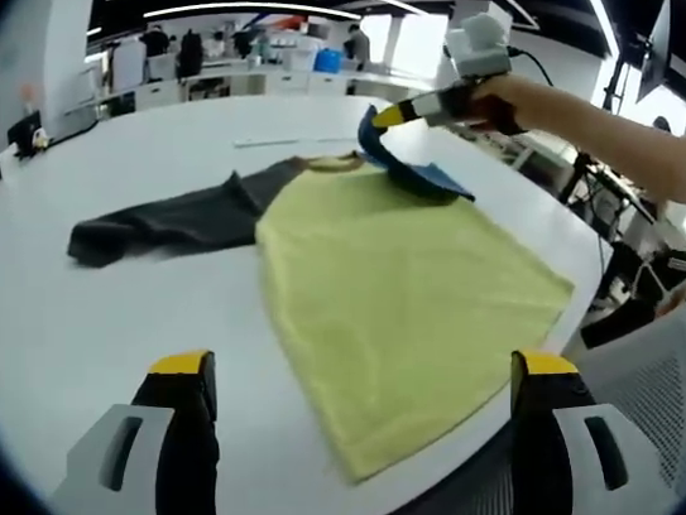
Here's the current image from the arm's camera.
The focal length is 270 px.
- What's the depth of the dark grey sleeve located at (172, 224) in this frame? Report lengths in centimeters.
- The camera is 26.7 cm from the dark grey sleeve located at (172, 224).
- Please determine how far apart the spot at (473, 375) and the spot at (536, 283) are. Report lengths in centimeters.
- About 18.6 cm apart.
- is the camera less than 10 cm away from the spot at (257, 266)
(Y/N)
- N.
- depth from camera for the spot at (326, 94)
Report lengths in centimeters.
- Its depth is about 223.2 cm.
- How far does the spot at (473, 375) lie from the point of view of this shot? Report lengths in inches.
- That's 7.5 in.
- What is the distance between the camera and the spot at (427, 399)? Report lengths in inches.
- Approximately 6.8 in.
